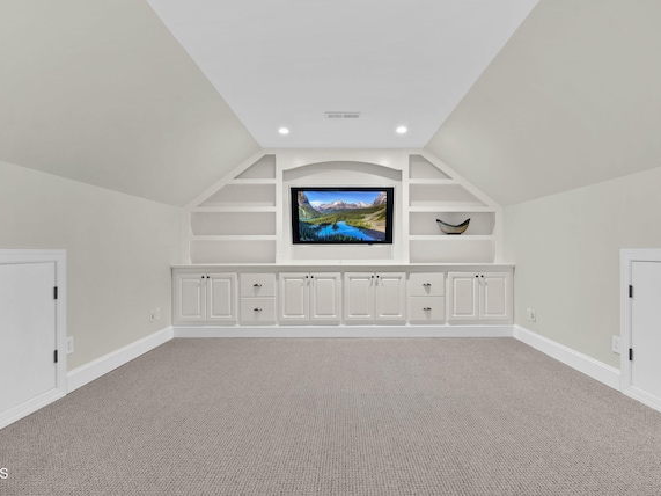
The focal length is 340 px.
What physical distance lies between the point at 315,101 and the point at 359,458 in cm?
276

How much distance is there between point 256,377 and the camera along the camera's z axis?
2.82m

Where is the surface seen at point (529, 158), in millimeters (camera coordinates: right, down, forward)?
(1825, -821, 3012)

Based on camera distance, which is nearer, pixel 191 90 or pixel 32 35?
pixel 32 35

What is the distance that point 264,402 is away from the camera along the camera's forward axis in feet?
7.67

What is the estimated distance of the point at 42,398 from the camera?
235 cm

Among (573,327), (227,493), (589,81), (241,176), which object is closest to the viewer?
(227,493)

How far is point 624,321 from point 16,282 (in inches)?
166

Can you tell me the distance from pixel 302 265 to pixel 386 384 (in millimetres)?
1844

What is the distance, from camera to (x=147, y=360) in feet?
10.8

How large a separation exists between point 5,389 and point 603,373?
165 inches

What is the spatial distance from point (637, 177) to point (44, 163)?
4.11 meters

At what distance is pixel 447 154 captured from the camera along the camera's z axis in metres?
4.07

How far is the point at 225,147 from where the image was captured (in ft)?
12.5

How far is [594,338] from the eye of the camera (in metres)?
2.72

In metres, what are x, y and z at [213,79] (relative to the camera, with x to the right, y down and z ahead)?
(-0.91, -1.32, 2.65)

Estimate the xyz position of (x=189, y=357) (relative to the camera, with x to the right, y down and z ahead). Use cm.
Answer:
(-140, 109, 338)

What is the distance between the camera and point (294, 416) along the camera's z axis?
213 centimetres

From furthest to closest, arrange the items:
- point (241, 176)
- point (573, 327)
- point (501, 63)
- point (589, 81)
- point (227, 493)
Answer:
point (241, 176)
point (573, 327)
point (501, 63)
point (589, 81)
point (227, 493)

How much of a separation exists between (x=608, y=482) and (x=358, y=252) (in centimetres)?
341

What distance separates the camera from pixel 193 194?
4.31m

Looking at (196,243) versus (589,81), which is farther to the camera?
(196,243)
